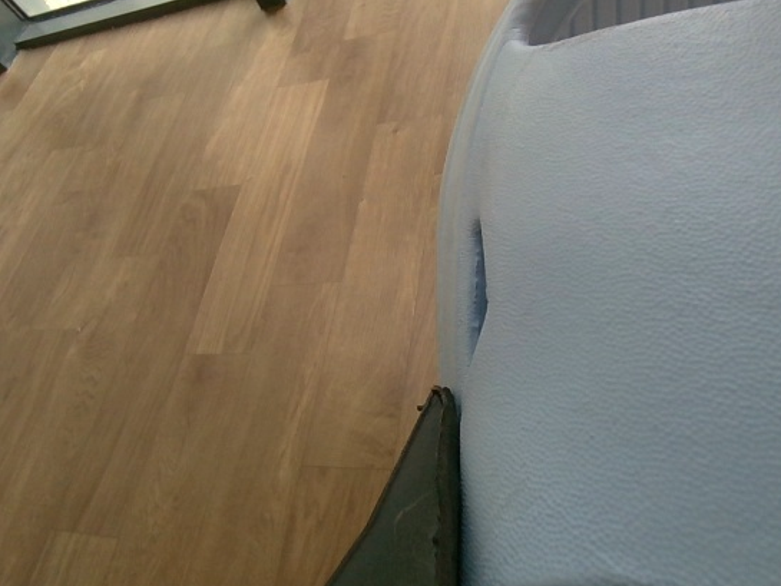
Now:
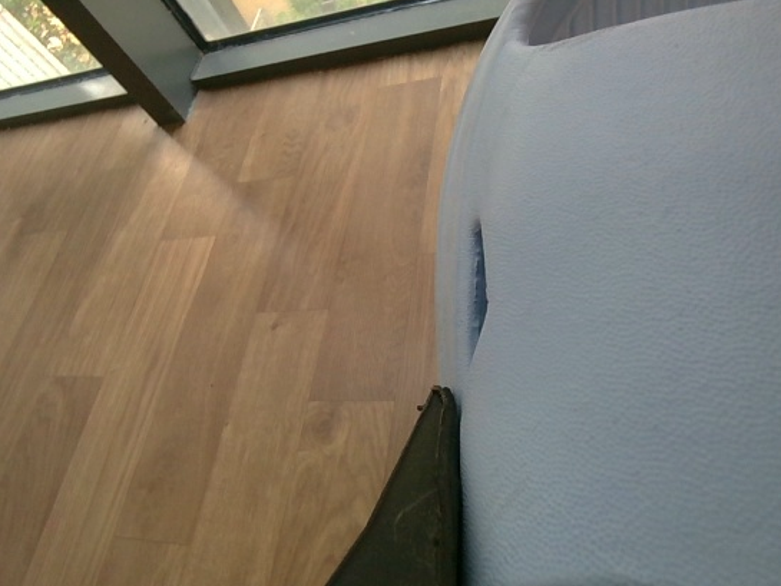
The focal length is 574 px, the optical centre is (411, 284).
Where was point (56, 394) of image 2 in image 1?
out of view
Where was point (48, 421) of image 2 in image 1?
out of view
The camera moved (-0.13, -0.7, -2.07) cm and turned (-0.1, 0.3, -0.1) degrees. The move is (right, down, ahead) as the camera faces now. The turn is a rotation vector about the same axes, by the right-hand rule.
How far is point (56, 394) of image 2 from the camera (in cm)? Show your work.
Same point in image 1: out of view, so can't triangulate
Depth ≈ 6.3 cm
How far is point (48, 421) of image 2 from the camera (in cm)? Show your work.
Same point in image 1: out of view, so can't triangulate
Depth ≈ 6.1 cm
